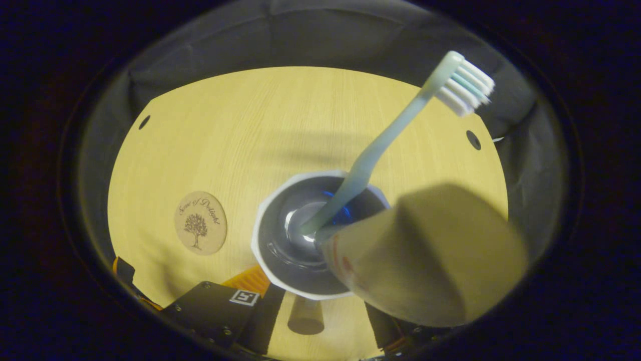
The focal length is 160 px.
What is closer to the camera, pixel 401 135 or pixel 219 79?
pixel 401 135

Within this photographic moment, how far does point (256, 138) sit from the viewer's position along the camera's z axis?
0.199 m

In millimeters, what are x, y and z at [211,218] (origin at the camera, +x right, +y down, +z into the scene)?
(-141, 49, 165)

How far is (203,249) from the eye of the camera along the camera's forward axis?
0.152 metres

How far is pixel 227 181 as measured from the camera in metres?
0.181

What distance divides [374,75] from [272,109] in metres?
0.243

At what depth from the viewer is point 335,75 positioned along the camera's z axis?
248 mm

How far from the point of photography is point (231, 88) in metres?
0.228

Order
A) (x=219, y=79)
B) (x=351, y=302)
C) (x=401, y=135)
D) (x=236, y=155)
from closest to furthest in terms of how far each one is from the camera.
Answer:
(x=351, y=302), (x=236, y=155), (x=401, y=135), (x=219, y=79)

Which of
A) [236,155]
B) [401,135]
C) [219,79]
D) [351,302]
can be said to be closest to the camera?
[351,302]

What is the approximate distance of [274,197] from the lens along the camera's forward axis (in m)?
0.082

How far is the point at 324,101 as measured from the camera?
223 millimetres

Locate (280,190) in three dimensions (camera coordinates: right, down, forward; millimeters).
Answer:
(-22, 4, 83)

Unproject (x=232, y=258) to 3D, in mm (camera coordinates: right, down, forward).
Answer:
(-111, 103, 156)

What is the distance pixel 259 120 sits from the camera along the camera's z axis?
207mm

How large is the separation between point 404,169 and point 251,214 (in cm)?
20.8

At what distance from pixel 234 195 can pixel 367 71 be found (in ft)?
1.270

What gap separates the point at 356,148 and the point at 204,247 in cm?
25.4

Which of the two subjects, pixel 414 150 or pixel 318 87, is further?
pixel 318 87

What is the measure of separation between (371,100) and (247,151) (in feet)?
0.719

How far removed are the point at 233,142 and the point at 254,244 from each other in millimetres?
184

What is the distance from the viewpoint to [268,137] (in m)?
0.200

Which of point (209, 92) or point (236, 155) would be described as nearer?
point (236, 155)
